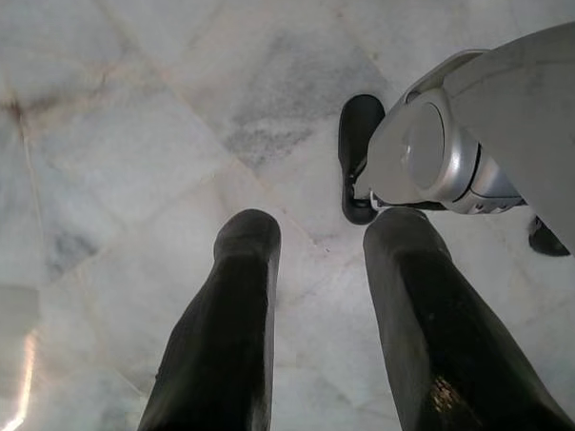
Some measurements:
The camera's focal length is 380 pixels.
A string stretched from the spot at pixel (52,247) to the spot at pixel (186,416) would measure 67.0 centimetres.
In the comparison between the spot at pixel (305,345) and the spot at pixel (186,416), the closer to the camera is the spot at pixel (186,416).
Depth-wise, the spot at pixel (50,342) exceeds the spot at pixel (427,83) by 43.8 centimetres.
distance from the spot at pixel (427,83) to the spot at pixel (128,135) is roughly 46.0 centimetres
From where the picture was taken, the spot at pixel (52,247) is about 62.5 centimetres away.
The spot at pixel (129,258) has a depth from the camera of 61.0 centimetres.
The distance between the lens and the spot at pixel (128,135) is 56.4 centimetres.
